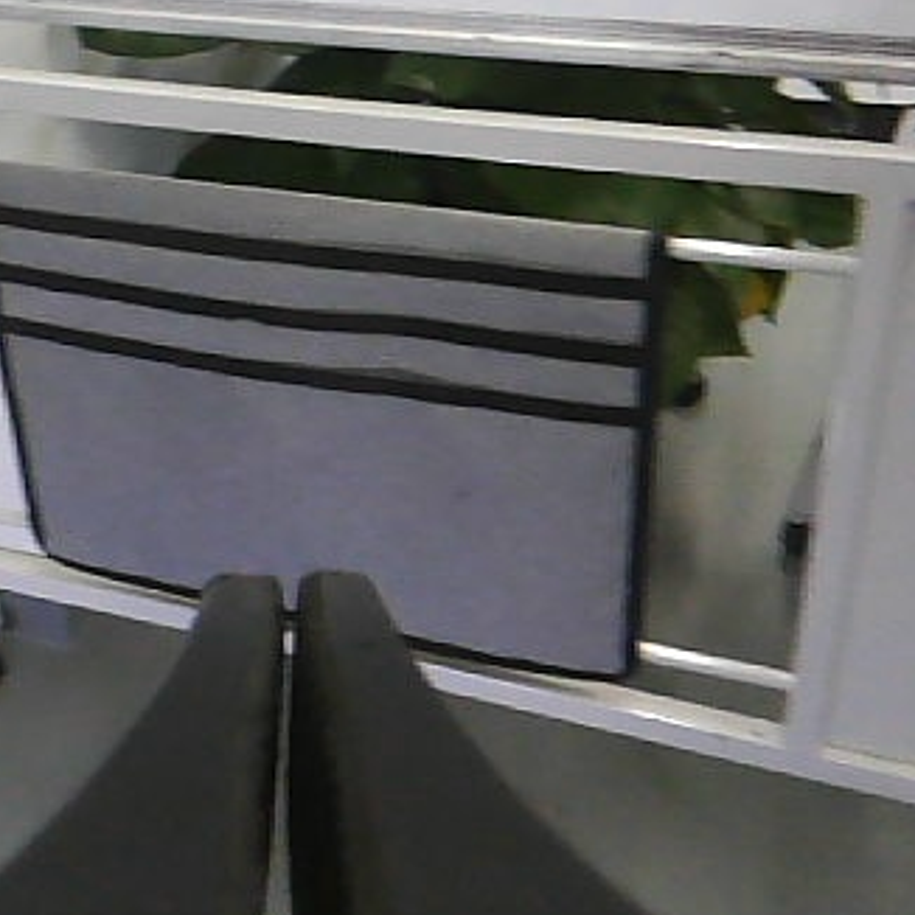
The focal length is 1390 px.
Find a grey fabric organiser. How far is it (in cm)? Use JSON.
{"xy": [282, 385], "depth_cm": 79.8}
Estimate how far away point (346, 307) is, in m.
0.76
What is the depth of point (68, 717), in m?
1.33
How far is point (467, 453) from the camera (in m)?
0.77
